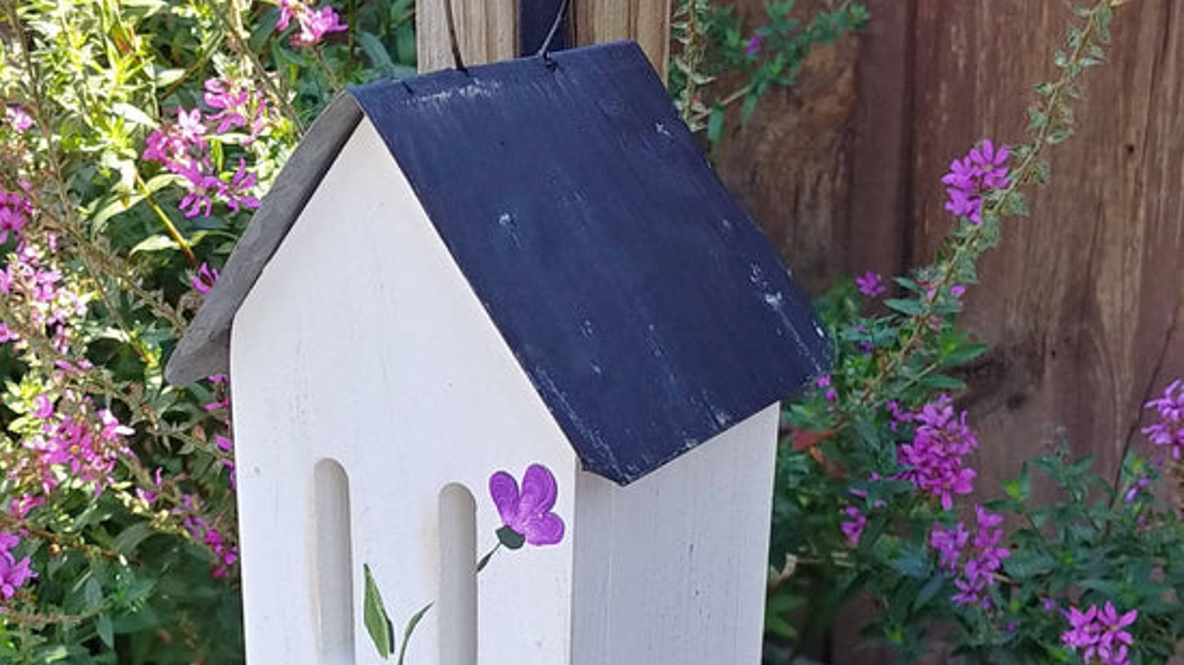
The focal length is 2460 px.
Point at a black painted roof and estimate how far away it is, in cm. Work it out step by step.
Pixel: (569, 250)
Edge pixels: (311, 134), (827, 360)
Size in pixels = sqrt((827 - 311)^2 + (360 - 134)^2) = 563 px
True size ≈ 14.6 cm
Distance = focal length * true size / size in pixels = 2460 * 14.6 / 563 = 63.8 cm
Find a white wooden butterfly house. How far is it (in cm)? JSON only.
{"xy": [504, 560], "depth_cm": 64.0}
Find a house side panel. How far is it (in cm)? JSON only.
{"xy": [397, 457], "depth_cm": 65.5}
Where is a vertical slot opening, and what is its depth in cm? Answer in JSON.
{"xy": [459, 599], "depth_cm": 66.1}
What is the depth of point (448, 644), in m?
0.661
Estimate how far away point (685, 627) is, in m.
0.688
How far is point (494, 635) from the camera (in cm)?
64.7
